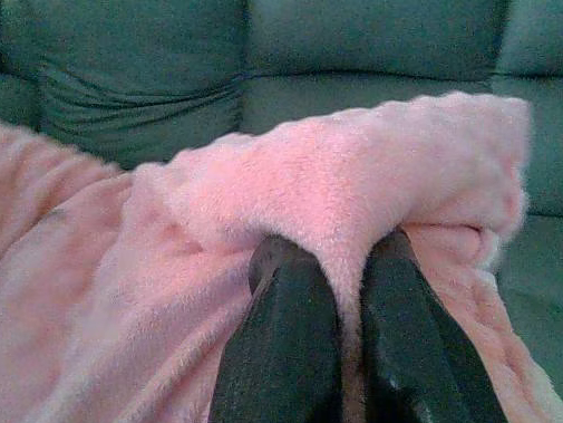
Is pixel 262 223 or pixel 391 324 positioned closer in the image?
pixel 391 324

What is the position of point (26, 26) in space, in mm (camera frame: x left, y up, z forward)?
(617, 448, 1098)

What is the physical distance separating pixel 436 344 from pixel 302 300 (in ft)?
0.066

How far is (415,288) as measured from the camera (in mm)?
70

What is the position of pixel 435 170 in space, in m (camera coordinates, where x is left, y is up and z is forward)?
(-0.038, 0.010, 0.108)

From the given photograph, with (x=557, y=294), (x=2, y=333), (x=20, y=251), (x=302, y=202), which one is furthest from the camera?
(x=557, y=294)

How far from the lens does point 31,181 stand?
16.7 centimetres

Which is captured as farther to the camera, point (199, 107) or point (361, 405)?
point (199, 107)

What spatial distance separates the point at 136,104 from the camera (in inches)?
39.43

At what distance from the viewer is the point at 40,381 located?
0.114 m

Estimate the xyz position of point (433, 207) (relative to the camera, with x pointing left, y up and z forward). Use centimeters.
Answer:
(-3.8, 0.1, 11.0)

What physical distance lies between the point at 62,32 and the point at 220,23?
13.97 inches

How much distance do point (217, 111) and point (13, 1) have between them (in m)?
0.593

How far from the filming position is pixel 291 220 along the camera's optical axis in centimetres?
8.5

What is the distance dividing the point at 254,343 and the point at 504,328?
77 millimetres

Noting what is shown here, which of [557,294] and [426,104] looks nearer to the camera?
[426,104]

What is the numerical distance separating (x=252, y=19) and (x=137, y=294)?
93.6 centimetres

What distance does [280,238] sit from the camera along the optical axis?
0.088 meters

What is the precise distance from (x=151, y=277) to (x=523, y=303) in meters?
0.643

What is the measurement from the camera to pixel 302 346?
62 millimetres

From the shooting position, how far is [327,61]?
0.927 metres

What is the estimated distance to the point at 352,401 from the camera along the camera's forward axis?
70 mm

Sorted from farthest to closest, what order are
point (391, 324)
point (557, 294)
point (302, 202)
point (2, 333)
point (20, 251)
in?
1. point (557, 294)
2. point (20, 251)
3. point (2, 333)
4. point (302, 202)
5. point (391, 324)
